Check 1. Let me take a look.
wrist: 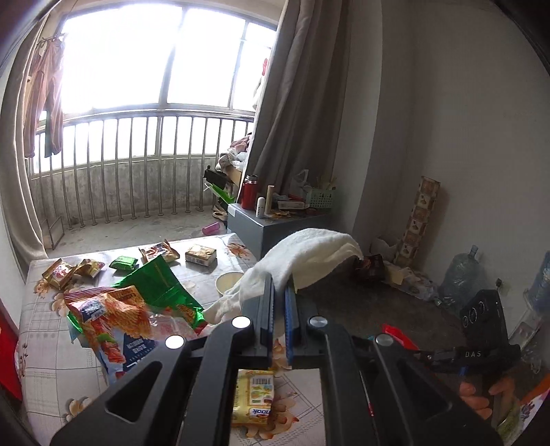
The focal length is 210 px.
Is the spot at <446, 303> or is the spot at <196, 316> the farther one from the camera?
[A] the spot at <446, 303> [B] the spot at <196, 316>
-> A
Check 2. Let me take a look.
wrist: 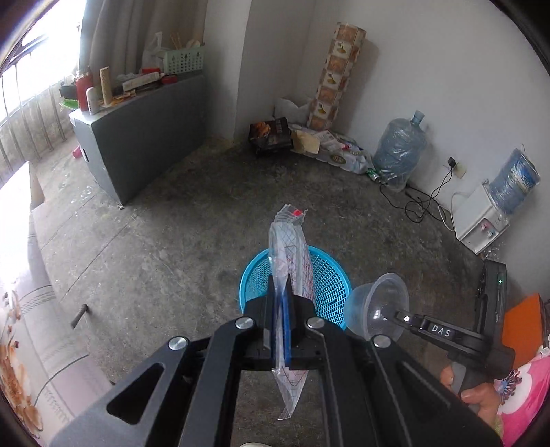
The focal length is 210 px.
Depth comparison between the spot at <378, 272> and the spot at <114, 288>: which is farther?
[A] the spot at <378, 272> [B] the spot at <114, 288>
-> A
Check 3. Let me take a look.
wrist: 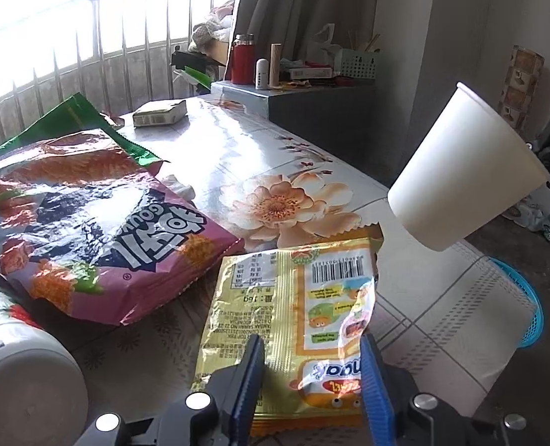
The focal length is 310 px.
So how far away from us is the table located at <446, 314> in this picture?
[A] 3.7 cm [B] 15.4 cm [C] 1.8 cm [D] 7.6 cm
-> B
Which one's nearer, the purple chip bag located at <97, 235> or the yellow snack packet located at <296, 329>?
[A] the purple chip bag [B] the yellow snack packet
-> B
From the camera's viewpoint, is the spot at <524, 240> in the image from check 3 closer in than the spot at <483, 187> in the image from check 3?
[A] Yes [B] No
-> B
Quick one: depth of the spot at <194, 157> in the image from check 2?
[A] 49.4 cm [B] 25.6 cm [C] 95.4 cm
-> C
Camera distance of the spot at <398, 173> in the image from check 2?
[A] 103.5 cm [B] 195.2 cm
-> A
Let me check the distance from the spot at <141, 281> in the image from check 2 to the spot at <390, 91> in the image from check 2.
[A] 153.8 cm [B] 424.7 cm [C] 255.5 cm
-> A
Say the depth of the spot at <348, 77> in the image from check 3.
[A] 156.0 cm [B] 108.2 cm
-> B
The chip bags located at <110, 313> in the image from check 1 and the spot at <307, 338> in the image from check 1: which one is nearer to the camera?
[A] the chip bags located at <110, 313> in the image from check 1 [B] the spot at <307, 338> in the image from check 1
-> B
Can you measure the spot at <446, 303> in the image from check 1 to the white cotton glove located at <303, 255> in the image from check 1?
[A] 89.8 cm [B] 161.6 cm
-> B
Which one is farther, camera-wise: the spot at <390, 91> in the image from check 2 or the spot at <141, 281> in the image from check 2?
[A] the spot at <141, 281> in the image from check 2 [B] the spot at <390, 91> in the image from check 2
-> B
